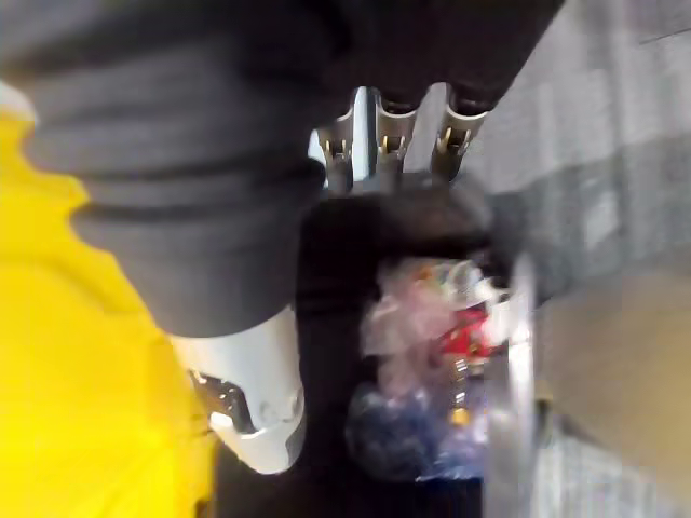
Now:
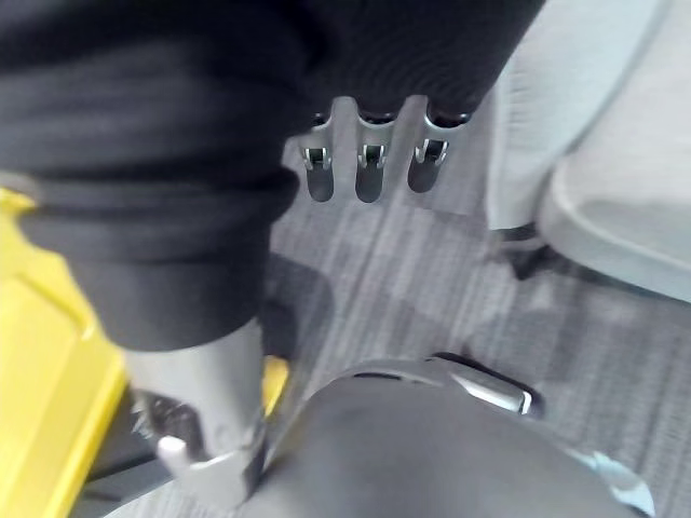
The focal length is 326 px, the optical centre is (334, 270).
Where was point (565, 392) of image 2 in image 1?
out of view
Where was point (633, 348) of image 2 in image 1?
out of view
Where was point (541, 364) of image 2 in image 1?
out of view
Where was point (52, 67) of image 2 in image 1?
on the gripper
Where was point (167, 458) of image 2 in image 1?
on the gripper
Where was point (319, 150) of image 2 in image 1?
on the gripper
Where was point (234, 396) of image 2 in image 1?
on the gripper
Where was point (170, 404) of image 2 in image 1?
on the gripper
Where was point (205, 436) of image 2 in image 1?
on the gripper
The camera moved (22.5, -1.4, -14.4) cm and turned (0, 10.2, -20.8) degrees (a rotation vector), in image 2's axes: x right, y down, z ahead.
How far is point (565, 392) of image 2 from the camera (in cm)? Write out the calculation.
Match in image 1: out of view, so can't triangulate
Estimated depth ≈ 50.2 cm
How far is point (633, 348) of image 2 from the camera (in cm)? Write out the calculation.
Match in image 1: out of view, so can't triangulate
Estimated depth ≈ 48.1 cm
